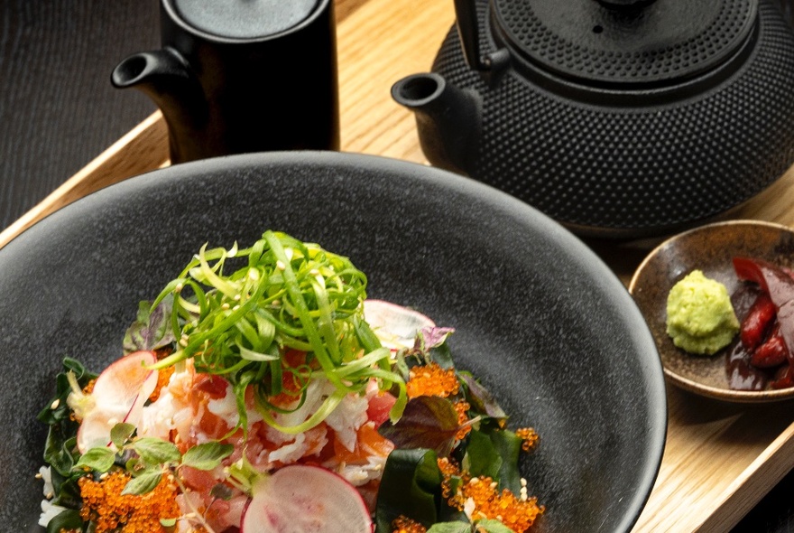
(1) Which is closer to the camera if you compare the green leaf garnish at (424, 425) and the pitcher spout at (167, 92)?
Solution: The green leaf garnish
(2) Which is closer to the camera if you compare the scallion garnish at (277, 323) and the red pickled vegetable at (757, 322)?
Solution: The scallion garnish
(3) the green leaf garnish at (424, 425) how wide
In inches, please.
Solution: 0.7 in
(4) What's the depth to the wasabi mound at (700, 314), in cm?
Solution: 62.6 cm
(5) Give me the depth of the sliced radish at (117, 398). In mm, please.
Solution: 567 mm
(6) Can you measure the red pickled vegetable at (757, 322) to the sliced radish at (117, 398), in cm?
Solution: 23.7 cm
